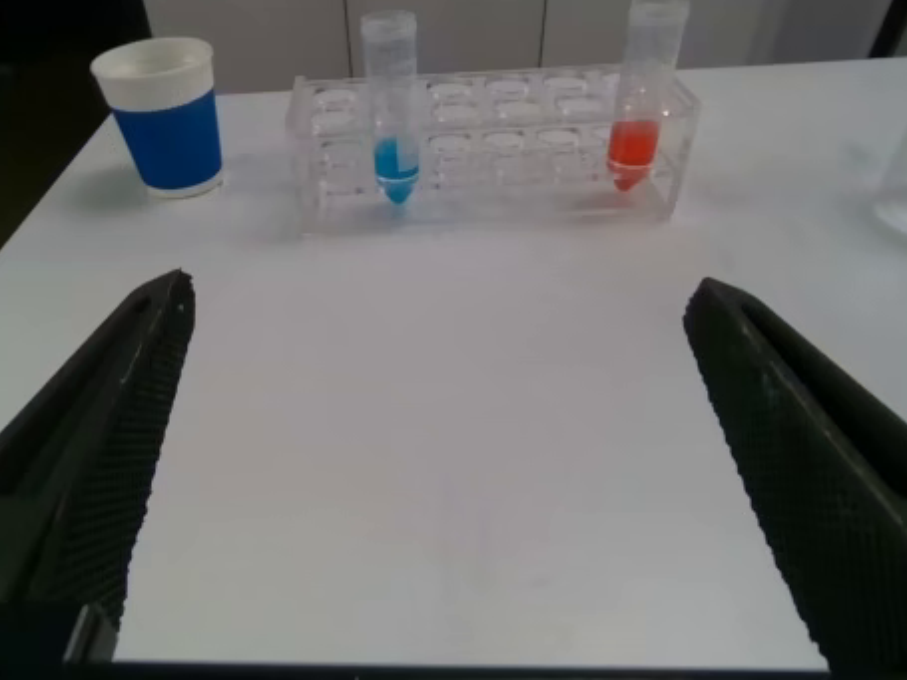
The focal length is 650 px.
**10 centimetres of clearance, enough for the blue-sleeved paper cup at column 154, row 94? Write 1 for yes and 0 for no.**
1

